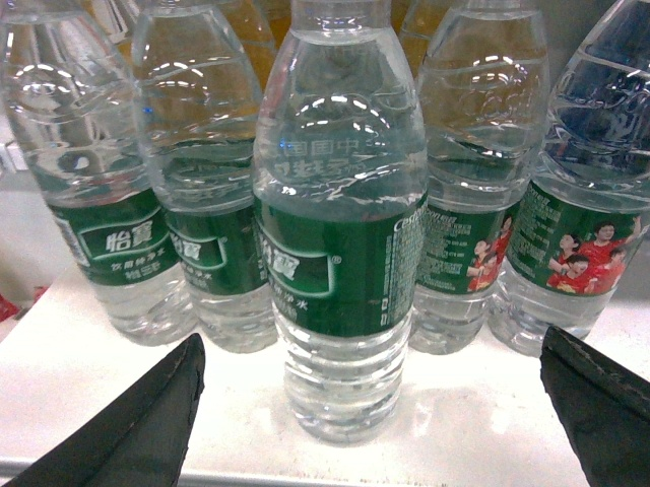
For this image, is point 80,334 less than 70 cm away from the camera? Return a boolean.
true
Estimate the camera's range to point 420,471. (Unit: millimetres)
Its depth is about 210 mm.
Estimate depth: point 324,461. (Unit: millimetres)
215 mm or so.
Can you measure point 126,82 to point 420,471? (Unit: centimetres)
Close to 23.8 cm.
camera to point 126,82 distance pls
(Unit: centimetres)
Point 126,82 sits about 18.4 cm away.
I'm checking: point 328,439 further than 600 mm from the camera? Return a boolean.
false
